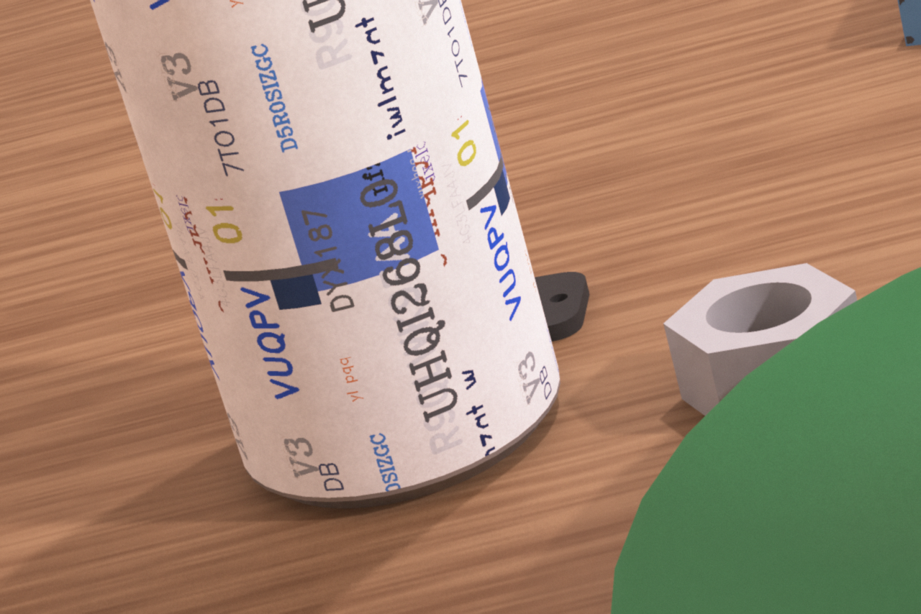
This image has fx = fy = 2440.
<question>Not the pixel distance, the real one: how far is the point at column 441, row 16 from the point at column 342, row 272? No need to be exact.</question>
<answer>About 5cm apart.</answer>
<question>I'm wondering how far the point at column 413, row 402 is from the point at column 186, row 487. No need to be exact.</question>
<answer>I get 7cm.</answer>
<question>What is the Euclidean distance between the point at column 153, row 582 and the point at column 446, row 193? No need to be exact.</question>
<answer>They're about 9cm apart.</answer>
<question>Tell me how far into the scene the point at column 211, row 145 sits, measured from the camera. No need to be exact.</question>
<answer>Close to 44cm.</answer>
